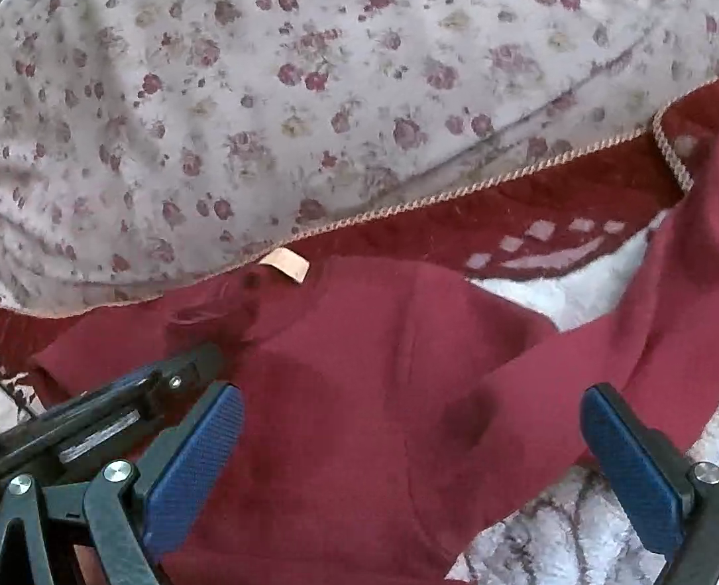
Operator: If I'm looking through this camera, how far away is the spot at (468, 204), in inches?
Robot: 13.7
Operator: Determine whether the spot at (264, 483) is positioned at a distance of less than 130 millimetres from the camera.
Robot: No.
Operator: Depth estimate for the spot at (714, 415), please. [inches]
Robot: 5.5
